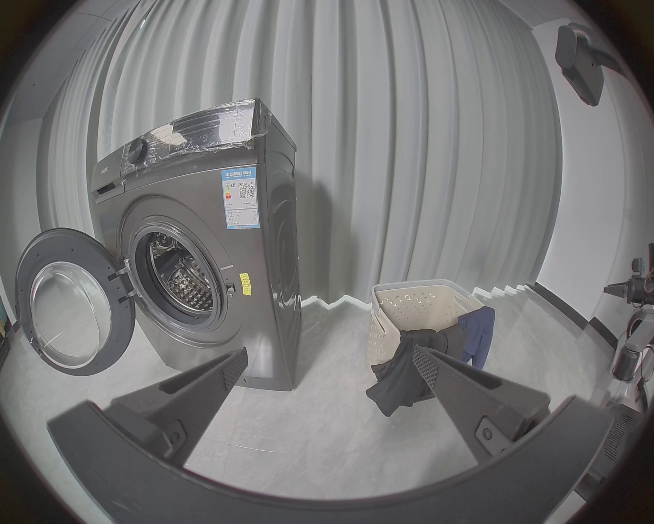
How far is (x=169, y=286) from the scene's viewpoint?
0.487 metres

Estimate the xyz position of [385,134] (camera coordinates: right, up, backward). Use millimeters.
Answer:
(266, 578, -677)

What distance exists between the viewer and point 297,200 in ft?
2.693

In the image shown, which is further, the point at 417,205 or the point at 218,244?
the point at 417,205

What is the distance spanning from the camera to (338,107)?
62.5cm

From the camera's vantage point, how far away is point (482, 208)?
0.865 meters

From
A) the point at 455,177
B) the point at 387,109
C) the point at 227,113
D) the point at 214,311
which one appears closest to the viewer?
the point at 227,113

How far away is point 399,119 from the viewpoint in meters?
0.695

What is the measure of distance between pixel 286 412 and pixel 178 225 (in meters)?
0.650

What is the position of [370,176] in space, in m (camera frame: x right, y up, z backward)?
(0.213, 0.412, -0.797)

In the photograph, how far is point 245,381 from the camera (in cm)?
52.0

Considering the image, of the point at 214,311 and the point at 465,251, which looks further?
the point at 465,251

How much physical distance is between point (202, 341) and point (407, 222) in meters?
1.011

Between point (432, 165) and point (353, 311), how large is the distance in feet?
3.076

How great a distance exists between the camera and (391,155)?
0.736m

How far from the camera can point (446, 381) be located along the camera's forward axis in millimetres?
63

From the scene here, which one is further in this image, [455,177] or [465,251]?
[465,251]

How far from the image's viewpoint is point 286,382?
1.693 ft

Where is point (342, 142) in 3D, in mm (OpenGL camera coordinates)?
(69, 537, -709)

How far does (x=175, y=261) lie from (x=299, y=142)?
76.9 centimetres

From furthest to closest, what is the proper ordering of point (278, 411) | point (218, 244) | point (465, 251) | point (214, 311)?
point (465, 251) > point (278, 411) > point (214, 311) > point (218, 244)

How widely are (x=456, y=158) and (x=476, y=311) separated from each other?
2.600ft

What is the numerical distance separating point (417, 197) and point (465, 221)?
0.386 metres
